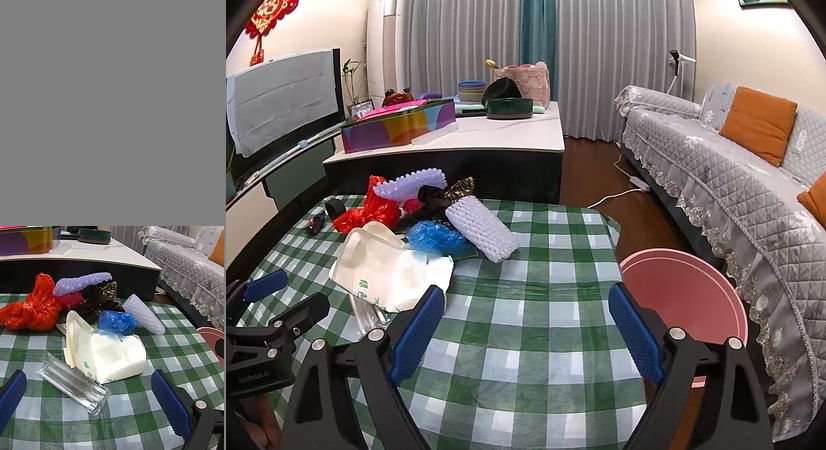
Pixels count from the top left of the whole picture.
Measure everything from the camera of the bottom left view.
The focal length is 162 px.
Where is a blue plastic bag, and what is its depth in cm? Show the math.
Position in the image: (117, 323)
Edges: (115, 333), (119, 311)
Apparent size = √((119 - 115)² + (333 - 311)²) = 22 px
Physical size ≈ 3.5 cm
Distance = focal length · physical size / apparent size = 162 · 3.5 / 22 = 25.8 cm
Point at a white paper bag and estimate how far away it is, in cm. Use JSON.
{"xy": [108, 354], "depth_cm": 23.5}
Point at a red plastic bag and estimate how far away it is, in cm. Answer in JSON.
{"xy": [32, 309], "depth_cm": 25.7}
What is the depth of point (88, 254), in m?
0.406
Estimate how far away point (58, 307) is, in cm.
28.7
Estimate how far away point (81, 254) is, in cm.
39.7
